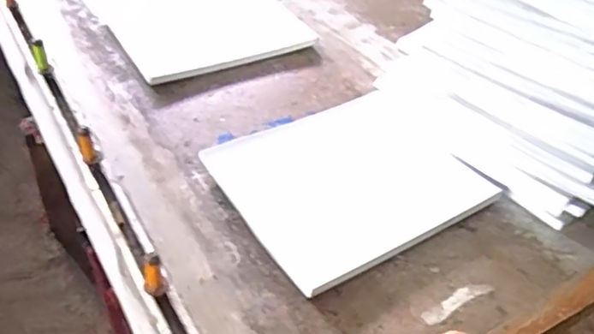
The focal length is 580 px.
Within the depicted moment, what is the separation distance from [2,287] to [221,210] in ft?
3.845

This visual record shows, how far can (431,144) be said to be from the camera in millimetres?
731

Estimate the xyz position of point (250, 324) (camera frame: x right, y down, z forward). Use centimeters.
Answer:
(-4.3, 14.5, 53.4)

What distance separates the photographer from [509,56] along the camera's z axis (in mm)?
614

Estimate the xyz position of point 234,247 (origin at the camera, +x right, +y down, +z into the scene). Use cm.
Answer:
(-6.4, 8.3, 59.8)

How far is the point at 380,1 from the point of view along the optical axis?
1.042 metres

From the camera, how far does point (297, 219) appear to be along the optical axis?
24.86 inches

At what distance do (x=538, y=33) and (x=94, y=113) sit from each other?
1.731 feet

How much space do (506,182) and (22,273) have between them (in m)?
1.365

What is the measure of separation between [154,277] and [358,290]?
198 millimetres

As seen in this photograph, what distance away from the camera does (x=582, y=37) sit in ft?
1.813

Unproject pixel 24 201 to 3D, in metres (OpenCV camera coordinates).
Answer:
(-0.826, 0.105, 1.747)

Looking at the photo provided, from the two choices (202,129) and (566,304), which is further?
(202,129)

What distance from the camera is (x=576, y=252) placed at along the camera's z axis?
63.0 centimetres

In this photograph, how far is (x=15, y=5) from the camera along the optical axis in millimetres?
852

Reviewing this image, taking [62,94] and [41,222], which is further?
[41,222]

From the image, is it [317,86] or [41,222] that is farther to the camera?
[41,222]

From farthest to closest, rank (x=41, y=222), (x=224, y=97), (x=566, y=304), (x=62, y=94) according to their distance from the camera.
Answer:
(x=41, y=222)
(x=224, y=97)
(x=62, y=94)
(x=566, y=304)

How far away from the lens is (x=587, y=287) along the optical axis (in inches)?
21.06

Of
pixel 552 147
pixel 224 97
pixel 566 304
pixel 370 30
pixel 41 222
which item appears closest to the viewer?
pixel 566 304

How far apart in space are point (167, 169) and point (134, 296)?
175 millimetres

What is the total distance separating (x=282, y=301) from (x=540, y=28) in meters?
0.372

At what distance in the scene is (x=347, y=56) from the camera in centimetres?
89.3
